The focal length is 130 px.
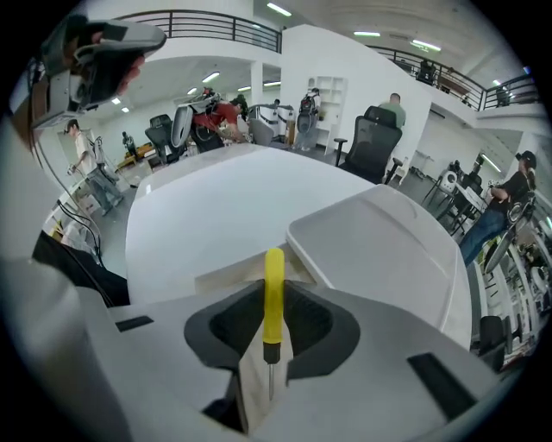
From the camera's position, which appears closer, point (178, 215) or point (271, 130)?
point (178, 215)

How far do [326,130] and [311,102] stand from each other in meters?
0.83

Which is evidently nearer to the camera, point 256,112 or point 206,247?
point 206,247

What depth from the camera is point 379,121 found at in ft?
3.05

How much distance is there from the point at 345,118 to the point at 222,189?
3.58 m

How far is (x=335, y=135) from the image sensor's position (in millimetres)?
2748

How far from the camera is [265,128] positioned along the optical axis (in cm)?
141.8

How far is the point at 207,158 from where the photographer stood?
557 mm

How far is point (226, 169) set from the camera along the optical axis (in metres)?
0.45

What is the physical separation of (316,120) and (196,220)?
3707 mm

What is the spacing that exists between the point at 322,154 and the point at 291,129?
1.15 m

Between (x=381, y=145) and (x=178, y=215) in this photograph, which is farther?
(x=381, y=145)

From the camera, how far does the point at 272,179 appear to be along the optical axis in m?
0.39

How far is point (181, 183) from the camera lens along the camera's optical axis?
1.257 ft

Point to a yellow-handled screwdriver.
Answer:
(272, 297)

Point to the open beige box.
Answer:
[227, 279]

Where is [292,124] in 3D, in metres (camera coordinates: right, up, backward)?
(0.460, 2.524, -3.068)

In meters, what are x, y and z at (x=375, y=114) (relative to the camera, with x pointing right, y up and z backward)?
(1.020, 1.063, -0.922)

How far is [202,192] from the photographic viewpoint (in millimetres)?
338
